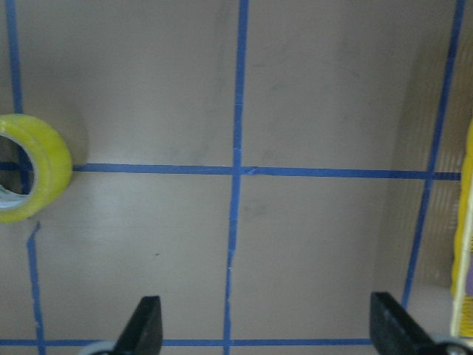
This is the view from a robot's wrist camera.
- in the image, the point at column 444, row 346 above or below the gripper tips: below
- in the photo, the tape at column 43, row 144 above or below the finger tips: above
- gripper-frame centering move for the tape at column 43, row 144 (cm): left 21, up 7
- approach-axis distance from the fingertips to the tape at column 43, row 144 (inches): 8
